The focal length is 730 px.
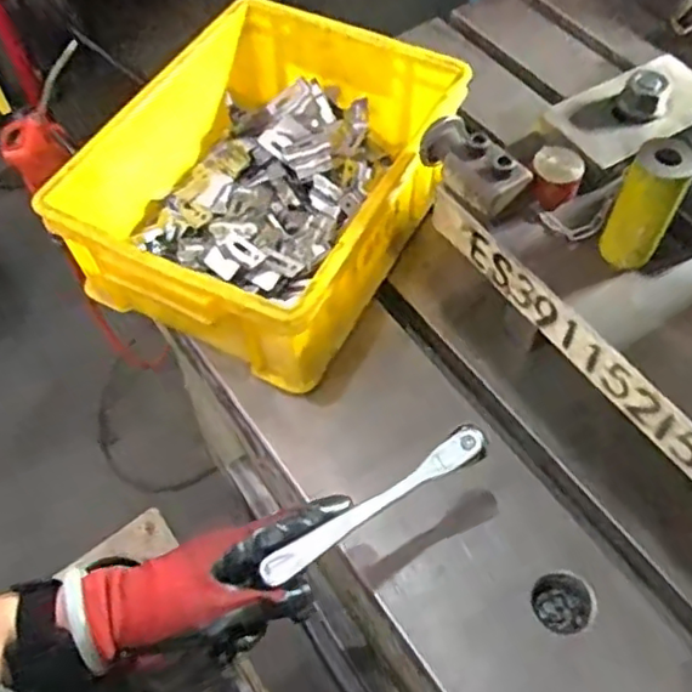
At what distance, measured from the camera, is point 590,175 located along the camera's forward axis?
58.6 cm

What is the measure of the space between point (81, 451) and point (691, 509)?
156.4cm

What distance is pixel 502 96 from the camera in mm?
867

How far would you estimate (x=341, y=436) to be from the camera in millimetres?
625

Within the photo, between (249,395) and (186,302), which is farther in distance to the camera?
(249,395)

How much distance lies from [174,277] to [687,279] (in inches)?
15.44

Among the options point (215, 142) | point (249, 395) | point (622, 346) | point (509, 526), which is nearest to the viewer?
point (622, 346)

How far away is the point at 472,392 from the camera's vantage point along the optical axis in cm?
67.4

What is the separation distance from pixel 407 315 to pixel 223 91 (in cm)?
30.5

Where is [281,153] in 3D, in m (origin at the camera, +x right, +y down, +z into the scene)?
(-0.067, -0.197, 0.752)

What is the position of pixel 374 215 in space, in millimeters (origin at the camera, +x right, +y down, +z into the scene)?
(23, -107, 600)

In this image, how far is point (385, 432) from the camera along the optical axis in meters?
0.627

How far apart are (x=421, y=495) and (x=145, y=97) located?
434mm

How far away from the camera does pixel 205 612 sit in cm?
43.2

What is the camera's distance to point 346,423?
63.2 centimetres

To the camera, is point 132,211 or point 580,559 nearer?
point 580,559

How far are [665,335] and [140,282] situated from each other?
0.400 m

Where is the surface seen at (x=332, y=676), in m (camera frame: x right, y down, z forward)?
(-0.025, 0.585, 1.281)

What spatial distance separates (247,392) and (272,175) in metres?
0.244

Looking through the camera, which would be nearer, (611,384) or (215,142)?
(611,384)

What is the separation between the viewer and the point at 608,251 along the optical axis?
1.792 feet

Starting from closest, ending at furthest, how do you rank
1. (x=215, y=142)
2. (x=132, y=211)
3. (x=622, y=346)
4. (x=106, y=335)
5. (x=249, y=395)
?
(x=622, y=346)
(x=249, y=395)
(x=132, y=211)
(x=215, y=142)
(x=106, y=335)

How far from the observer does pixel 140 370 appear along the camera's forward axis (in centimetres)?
180.7
